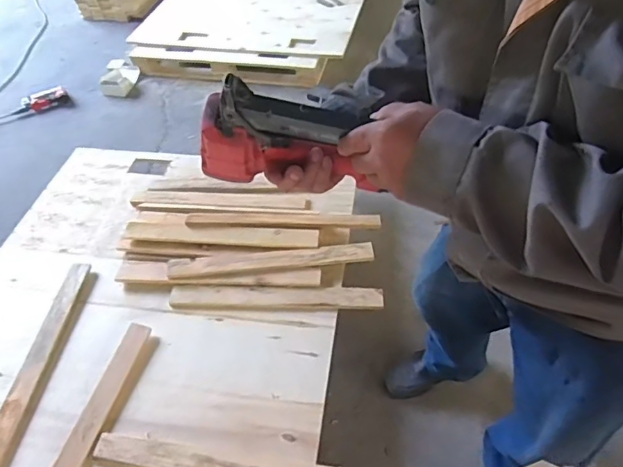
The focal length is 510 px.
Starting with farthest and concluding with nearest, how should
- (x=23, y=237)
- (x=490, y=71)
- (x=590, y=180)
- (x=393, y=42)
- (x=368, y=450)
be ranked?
(x=23, y=237) > (x=368, y=450) > (x=393, y=42) > (x=490, y=71) > (x=590, y=180)

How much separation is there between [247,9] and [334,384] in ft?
6.212

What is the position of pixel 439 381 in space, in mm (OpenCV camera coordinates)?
(333, 383, 1339)

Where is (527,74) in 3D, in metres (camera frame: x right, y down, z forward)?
(0.196, -0.145, 0.452)

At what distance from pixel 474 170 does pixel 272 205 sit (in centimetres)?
121.9

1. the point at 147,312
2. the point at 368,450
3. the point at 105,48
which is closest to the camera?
the point at 368,450

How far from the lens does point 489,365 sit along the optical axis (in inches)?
53.28

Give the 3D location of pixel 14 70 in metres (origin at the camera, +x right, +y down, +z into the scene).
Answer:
(-1.455, -0.803, 2.469)

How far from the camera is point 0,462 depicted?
115.4 centimetres

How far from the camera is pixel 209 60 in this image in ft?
7.550

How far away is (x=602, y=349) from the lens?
2.181 ft

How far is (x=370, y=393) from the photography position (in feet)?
4.580

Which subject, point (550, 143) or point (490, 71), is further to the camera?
point (490, 71)

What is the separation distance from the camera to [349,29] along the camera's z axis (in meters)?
2.302

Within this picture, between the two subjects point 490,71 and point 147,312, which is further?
point 147,312

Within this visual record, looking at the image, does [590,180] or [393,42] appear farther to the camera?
[393,42]

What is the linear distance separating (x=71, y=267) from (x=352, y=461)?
3.099 feet

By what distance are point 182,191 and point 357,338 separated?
2.487 ft

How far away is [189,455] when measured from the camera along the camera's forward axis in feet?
3.788

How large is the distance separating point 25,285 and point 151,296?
381mm

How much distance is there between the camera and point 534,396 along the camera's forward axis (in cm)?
83.9

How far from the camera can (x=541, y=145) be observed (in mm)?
416

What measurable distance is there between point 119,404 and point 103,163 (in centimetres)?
94.9
